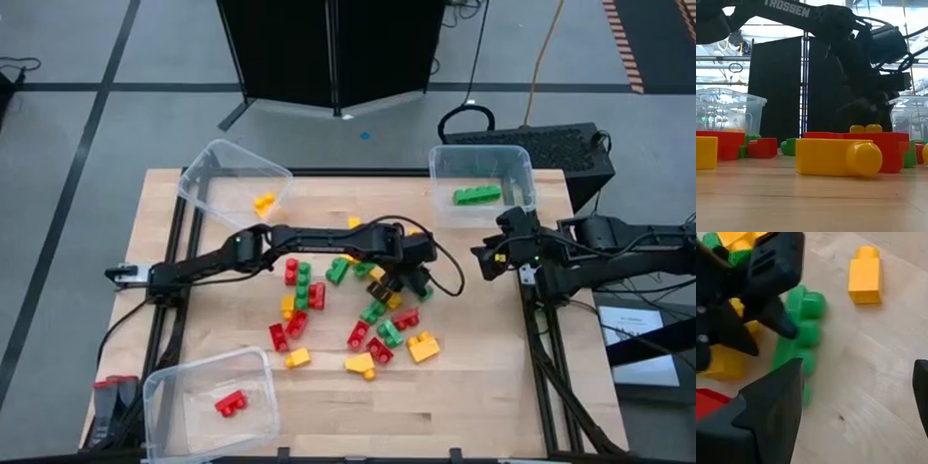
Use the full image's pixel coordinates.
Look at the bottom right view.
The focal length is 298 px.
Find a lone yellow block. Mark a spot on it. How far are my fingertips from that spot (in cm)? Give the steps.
Where the fingertips would meet: pixel (862, 368), depth ≈ 10.9 cm
Lone yellow block: pixel (865, 274), depth ≈ 30.3 cm
Forward = object depth − fingertip depth = 30.3 − 10.9 = 19.4 cm
Right of the fingertips ≈ 2.1 cm
Down from the fingertips ≈ -6.2 cm
Distance = √(forward² + right² + down²) = √(19.4² + 2.1² + (-6.2)²) = 20.5 cm
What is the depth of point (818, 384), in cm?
30.6
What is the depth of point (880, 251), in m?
0.344
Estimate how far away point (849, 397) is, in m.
0.293
